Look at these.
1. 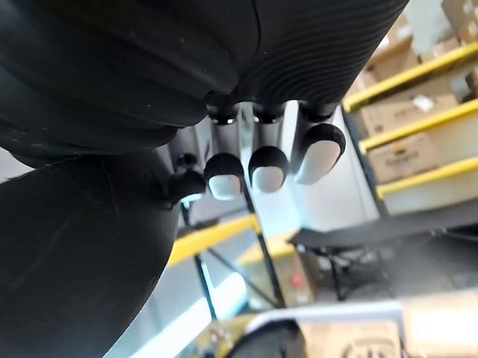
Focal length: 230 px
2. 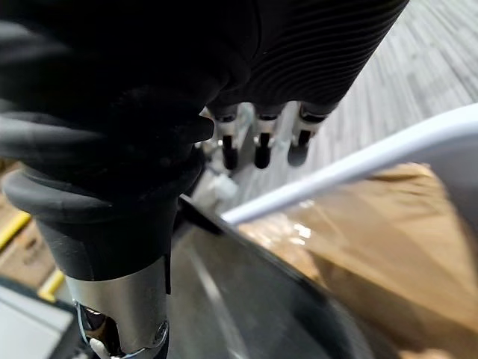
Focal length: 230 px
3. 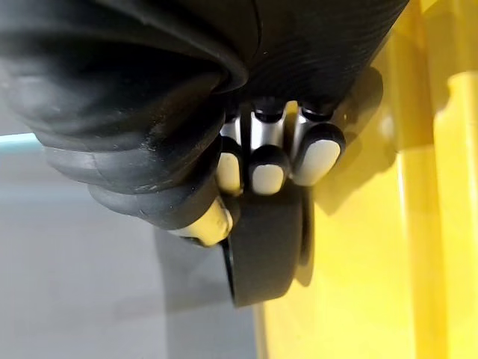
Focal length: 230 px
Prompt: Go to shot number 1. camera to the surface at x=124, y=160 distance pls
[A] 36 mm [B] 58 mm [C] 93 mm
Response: C

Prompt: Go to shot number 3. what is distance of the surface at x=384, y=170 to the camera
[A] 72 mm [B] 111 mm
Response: B

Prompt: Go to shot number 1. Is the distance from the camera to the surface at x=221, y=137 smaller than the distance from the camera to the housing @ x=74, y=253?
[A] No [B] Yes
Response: A

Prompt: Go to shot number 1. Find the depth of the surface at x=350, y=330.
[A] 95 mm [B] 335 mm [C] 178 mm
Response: B

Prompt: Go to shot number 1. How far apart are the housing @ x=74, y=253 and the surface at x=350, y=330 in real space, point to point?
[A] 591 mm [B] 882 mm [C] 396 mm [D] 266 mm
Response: C

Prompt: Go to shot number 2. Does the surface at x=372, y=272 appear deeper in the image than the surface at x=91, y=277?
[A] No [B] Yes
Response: B

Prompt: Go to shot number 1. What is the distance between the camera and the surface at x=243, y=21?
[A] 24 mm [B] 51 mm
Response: B

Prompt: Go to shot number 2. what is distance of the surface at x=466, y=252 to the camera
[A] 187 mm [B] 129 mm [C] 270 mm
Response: B

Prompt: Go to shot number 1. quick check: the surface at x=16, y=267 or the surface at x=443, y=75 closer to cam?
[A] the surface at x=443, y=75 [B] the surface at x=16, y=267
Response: B

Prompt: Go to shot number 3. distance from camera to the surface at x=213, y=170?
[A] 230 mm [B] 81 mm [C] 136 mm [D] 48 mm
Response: B

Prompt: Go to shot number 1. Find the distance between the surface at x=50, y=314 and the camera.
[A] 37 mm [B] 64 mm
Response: B

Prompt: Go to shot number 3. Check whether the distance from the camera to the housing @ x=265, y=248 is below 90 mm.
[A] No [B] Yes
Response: A

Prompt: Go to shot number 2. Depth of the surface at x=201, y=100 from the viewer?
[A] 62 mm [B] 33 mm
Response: A

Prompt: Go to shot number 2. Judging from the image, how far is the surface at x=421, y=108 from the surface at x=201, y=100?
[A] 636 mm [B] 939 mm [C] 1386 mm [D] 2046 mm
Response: B

